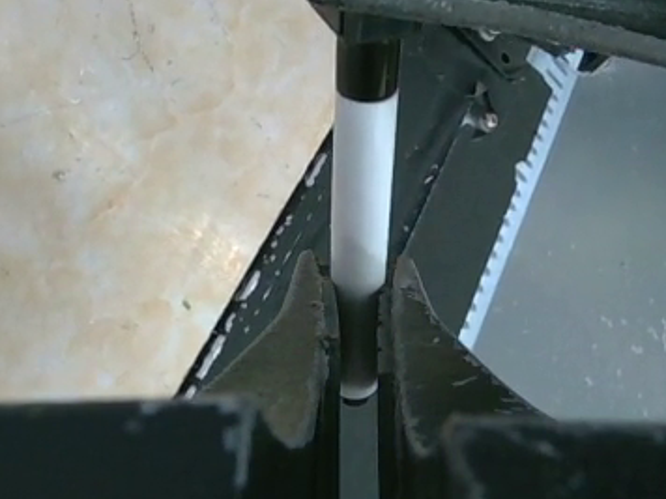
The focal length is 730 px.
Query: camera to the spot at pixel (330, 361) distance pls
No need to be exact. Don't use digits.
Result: nine centimetres
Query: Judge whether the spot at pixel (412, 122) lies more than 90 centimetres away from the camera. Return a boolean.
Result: false
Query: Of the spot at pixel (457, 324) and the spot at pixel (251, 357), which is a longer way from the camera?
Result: the spot at pixel (457, 324)
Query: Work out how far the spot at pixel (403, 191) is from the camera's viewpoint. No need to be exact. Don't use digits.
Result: thirty-seven centimetres
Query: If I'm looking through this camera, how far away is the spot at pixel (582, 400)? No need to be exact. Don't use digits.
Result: forty-three centimetres
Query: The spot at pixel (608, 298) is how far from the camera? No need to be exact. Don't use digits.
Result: forty-six centimetres
